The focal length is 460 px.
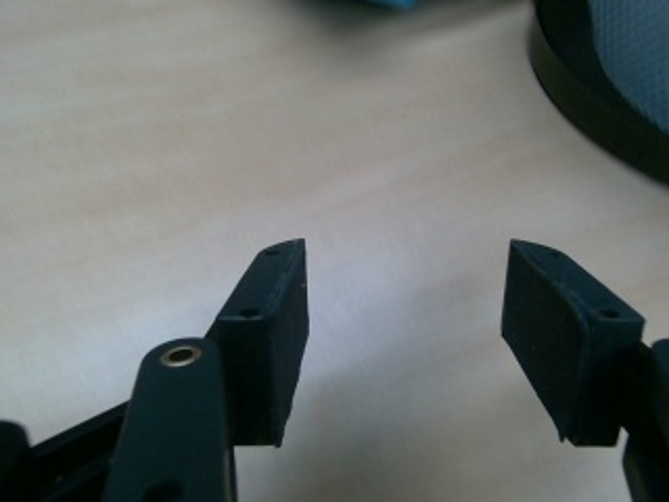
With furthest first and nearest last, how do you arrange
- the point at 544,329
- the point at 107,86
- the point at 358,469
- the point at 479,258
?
the point at 107,86 > the point at 479,258 > the point at 358,469 > the point at 544,329

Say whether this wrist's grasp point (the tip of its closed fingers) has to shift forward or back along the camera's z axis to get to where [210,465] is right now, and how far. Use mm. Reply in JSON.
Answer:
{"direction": "back", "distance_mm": 63}

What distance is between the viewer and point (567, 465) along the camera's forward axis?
0.124 metres

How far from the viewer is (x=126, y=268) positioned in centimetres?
15.8

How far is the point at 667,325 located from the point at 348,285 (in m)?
0.110

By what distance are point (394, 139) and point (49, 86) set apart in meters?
0.151

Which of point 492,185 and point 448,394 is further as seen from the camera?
point 492,185

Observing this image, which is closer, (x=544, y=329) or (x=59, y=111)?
(x=544, y=329)

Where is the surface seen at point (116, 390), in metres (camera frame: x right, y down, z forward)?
(-0.065, 0.042, 0.139)

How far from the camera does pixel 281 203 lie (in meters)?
0.174

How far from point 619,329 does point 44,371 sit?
0.152 meters

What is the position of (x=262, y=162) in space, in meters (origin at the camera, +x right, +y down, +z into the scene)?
(-0.029, -0.036, 0.185)

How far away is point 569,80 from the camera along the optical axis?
0.597 ft

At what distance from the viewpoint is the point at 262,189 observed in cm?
17.8

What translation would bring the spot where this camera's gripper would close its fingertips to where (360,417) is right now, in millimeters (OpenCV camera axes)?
(-9, 41, 20)

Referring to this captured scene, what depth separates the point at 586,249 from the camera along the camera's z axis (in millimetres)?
163

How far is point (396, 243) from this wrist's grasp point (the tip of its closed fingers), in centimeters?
5.3

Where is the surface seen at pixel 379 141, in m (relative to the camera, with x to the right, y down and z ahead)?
(0.019, -0.046, 0.190)

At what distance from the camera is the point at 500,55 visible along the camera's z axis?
214 millimetres

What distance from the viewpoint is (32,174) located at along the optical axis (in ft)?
0.582

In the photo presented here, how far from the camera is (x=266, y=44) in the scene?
223 millimetres

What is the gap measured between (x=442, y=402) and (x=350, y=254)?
59 millimetres

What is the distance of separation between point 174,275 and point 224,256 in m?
0.018

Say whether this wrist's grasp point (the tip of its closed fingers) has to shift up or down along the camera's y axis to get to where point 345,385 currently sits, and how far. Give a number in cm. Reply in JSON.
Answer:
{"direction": "down", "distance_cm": 3.3}

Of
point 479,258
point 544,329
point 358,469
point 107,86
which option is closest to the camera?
point 544,329

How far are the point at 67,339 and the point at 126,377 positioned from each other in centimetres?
2.3
